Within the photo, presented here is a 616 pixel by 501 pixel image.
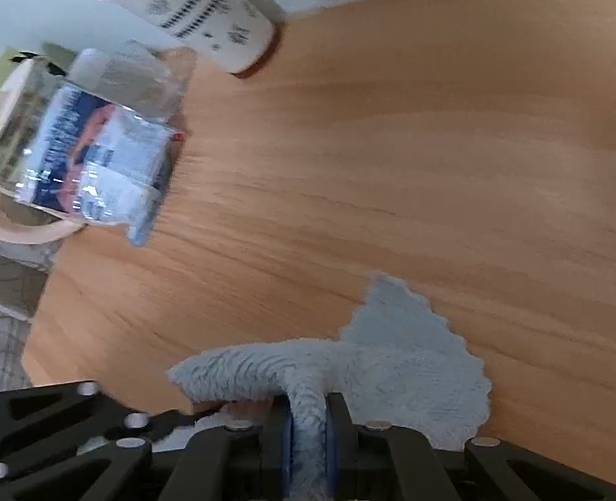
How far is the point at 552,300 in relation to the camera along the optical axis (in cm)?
20.5

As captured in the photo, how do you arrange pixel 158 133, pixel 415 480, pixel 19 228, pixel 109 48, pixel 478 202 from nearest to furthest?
pixel 415 480 → pixel 478 202 → pixel 158 133 → pixel 19 228 → pixel 109 48

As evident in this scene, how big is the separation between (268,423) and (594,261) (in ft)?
0.563

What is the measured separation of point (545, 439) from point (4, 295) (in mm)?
1153

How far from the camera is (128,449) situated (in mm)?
80

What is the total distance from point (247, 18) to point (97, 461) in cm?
41.9

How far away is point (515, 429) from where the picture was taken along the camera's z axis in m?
0.193

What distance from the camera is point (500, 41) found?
0.277 meters

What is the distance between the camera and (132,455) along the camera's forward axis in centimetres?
7.8

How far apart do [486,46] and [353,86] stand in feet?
0.348

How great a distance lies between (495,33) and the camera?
0.924 ft

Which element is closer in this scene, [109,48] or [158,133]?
[158,133]

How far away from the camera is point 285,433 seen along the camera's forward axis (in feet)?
0.325

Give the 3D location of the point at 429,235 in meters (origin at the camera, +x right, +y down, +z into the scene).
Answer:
(0.066, -0.008, 0.262)

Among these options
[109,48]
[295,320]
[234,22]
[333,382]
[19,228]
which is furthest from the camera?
[109,48]

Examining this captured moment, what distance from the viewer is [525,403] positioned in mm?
195

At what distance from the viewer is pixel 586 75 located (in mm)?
230

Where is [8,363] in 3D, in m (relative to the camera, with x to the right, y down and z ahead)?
(-0.701, 0.248, 0.974)

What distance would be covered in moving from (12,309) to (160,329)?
33.12 inches

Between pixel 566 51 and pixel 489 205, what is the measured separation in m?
0.109

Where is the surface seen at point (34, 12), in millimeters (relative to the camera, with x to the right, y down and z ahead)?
(-409, -370, 598)

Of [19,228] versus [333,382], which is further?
[19,228]
